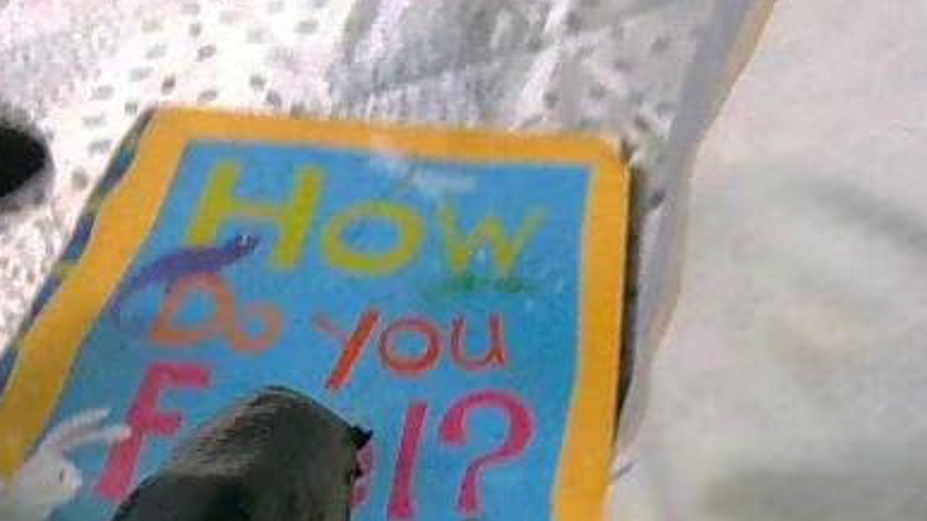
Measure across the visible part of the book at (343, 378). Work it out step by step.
True size ≈ 16.8 cm
Edge pixels: (6, 355), (615, 397)
Size in pixels = √((615 − 6)² + (397 − 355)²) = 610 px
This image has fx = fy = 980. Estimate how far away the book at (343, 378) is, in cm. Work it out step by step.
Depth = focal length × true size ÷ size in pixels = 980 × 16.8 ÷ 610 = 27.0 cm
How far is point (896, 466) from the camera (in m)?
0.158
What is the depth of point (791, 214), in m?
0.178
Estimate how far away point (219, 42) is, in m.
0.380
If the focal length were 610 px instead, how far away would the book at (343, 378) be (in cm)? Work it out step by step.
Depth = focal length × true size ÷ size in pixels = 610 × 16.8 ÷ 610 = 16.8 cm
